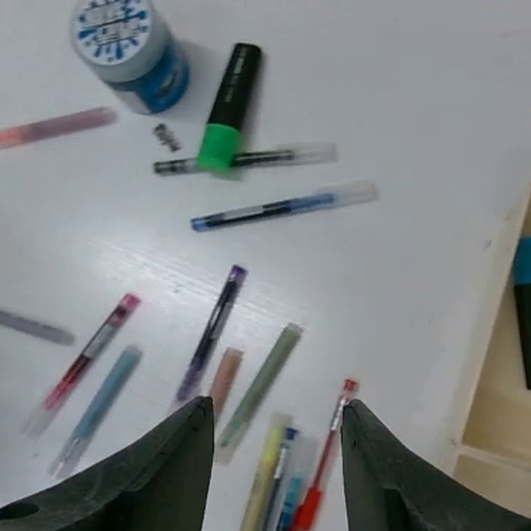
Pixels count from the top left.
check: width of the green cap < 7 centimetres? Reply YES or NO. -> YES
